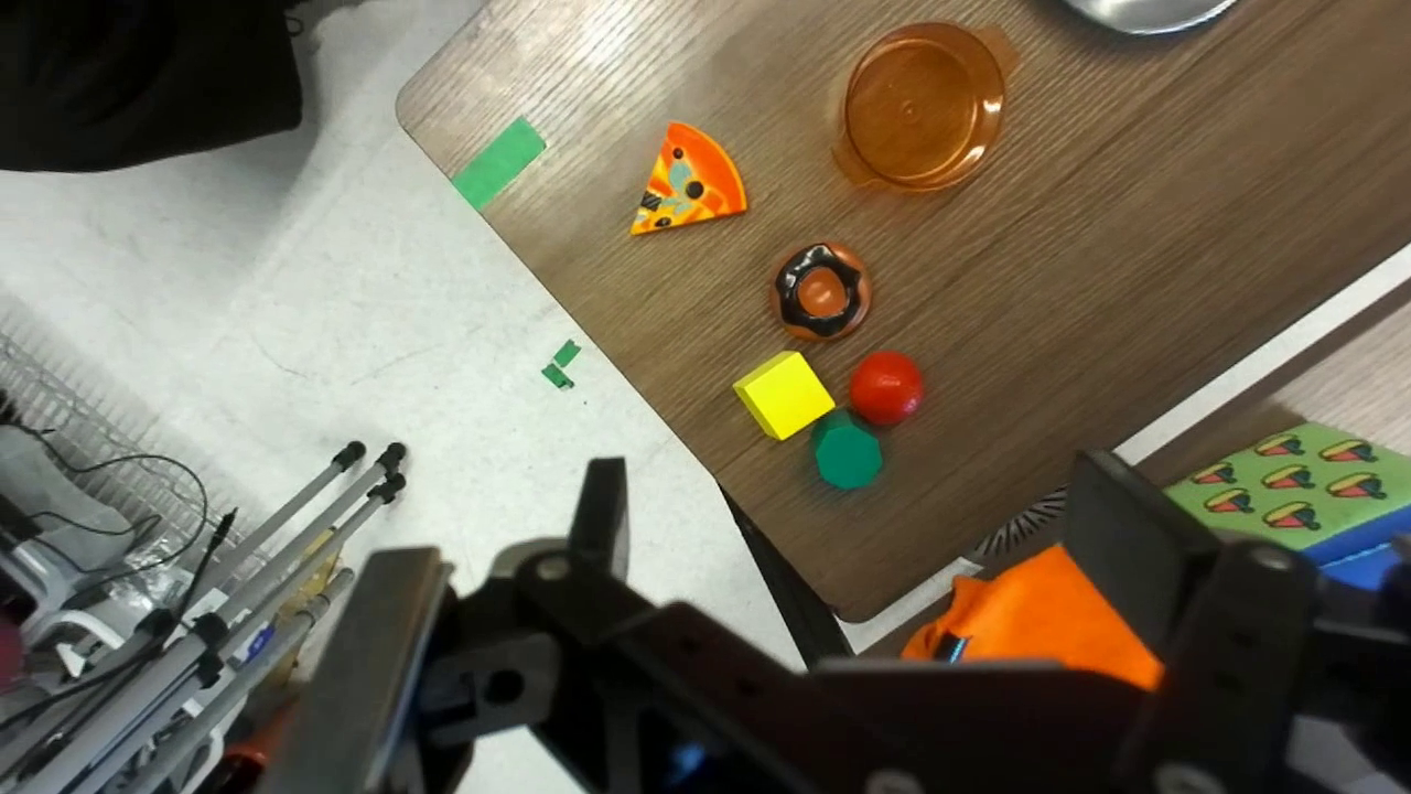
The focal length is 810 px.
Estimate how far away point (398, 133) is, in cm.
115.4
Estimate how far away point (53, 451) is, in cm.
117.8
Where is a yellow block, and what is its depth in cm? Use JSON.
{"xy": [781, 393], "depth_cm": 48.1}
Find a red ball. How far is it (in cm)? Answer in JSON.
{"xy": [884, 389], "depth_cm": 47.0}
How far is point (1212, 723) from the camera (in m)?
0.076
